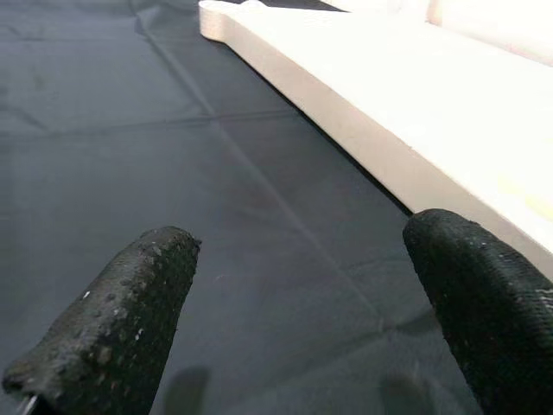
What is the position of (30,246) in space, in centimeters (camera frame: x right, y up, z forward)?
(-12.0, -2.1, 16.7)

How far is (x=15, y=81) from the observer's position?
284 mm

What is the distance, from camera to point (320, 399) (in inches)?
5.25

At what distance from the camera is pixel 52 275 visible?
0.513 feet

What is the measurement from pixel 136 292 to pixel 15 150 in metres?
0.21

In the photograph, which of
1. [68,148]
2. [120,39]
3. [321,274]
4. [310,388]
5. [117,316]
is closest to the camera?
[117,316]

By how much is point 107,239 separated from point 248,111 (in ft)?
0.55

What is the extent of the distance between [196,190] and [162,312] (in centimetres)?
14.4

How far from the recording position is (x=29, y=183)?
20.0 centimetres

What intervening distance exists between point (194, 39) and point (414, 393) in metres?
0.42

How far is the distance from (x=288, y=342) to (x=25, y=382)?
11.2 centimetres

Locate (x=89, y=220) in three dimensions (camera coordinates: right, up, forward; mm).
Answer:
(-102, -9, 186)

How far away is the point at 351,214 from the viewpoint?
21.8 cm

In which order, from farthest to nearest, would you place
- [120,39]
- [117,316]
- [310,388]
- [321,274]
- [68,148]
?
1. [120,39]
2. [68,148]
3. [321,274]
4. [310,388]
5. [117,316]

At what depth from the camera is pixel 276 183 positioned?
232 mm

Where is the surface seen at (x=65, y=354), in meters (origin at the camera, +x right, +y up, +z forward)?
(-0.033, -0.023, 0.054)

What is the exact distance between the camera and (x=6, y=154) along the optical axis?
0.706ft

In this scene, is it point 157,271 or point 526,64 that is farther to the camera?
point 526,64

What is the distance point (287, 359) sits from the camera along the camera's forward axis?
0.14 meters

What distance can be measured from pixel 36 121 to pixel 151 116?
7.8 cm

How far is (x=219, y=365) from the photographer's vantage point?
0.14 m

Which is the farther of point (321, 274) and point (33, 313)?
point (321, 274)

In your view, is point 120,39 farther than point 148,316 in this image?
Yes
